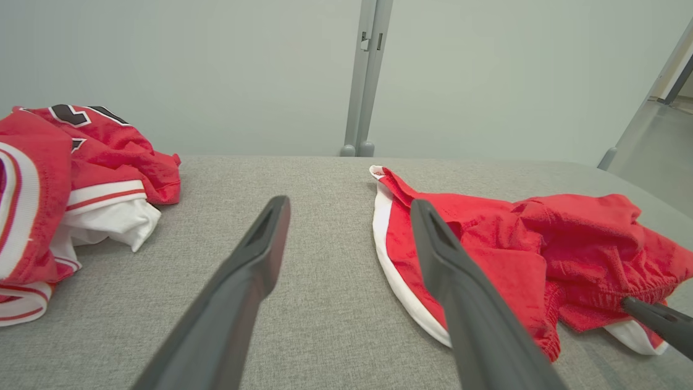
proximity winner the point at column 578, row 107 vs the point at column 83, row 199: The point at column 83, row 199.
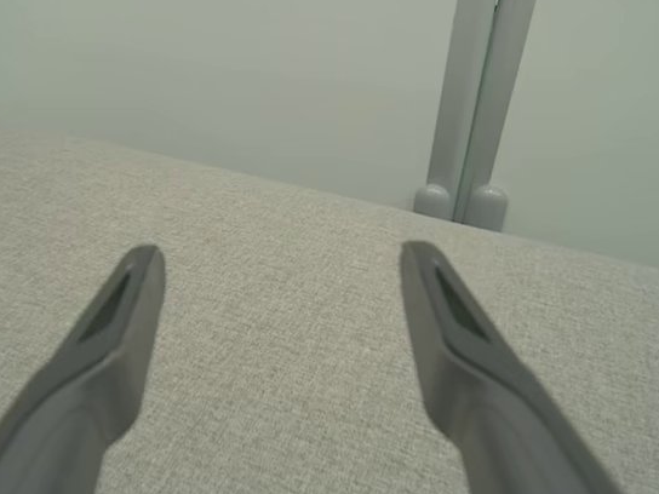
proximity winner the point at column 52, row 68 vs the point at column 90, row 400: The point at column 90, row 400.
